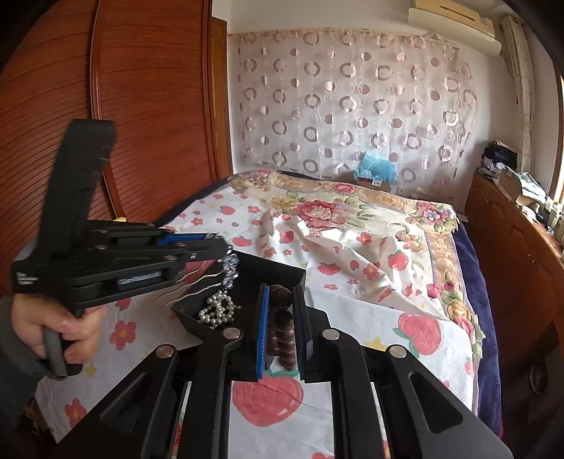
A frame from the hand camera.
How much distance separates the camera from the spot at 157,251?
12.1 cm
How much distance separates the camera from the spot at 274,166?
216.5 cm
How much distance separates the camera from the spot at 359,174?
176.6 cm
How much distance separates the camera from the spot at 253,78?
168.6 cm
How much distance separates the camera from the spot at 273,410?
17.8 cm
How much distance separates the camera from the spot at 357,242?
85.3 cm
